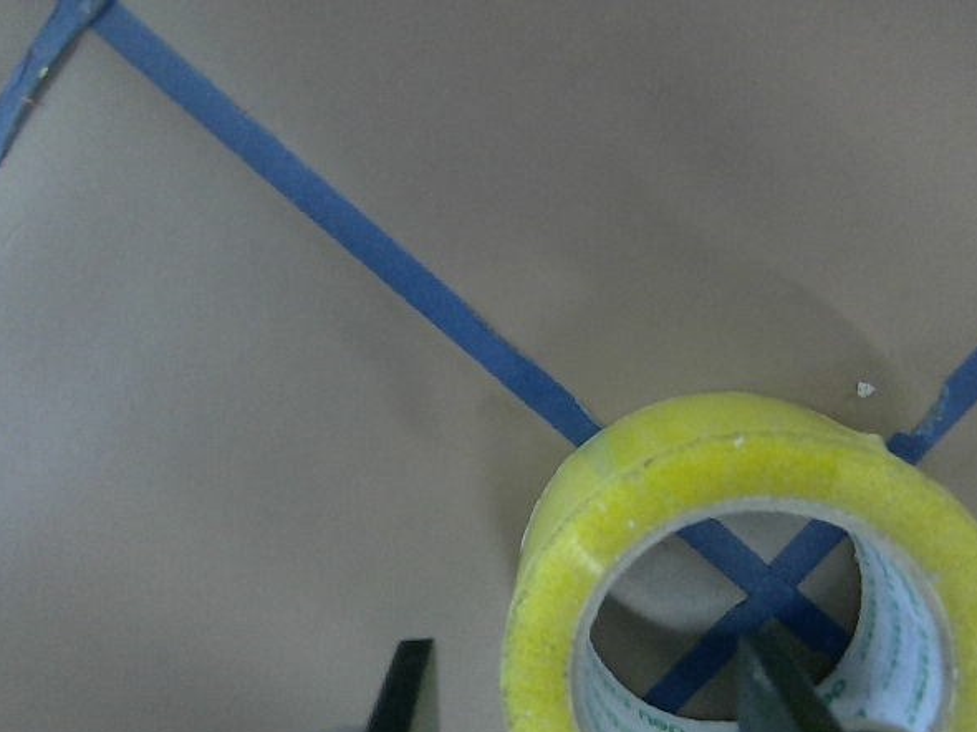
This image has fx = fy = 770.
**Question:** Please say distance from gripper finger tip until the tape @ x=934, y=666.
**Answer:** 0.077m.

